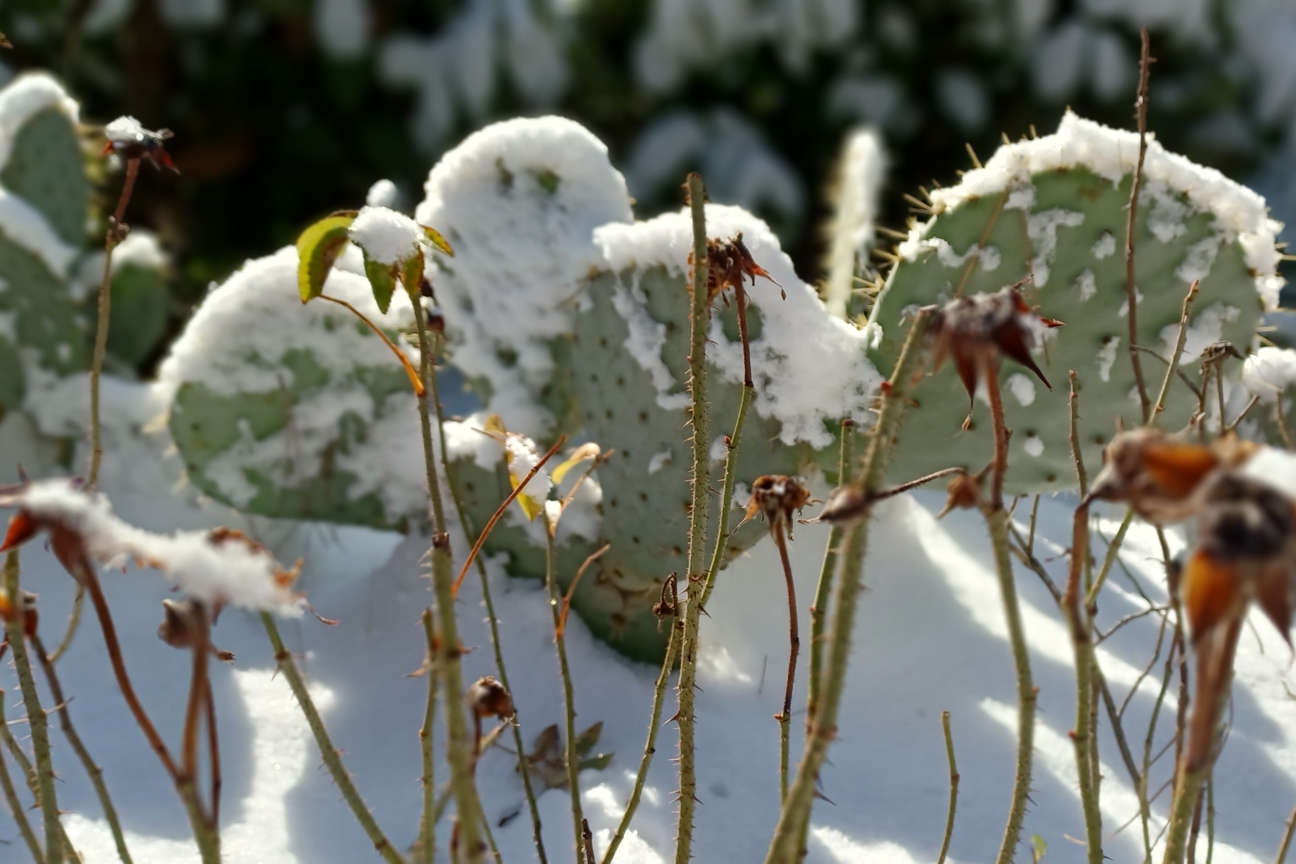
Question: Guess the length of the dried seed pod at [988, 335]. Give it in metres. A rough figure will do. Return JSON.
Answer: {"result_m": 0.04}

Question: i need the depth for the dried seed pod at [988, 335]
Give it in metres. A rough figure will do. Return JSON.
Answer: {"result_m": 0.51}

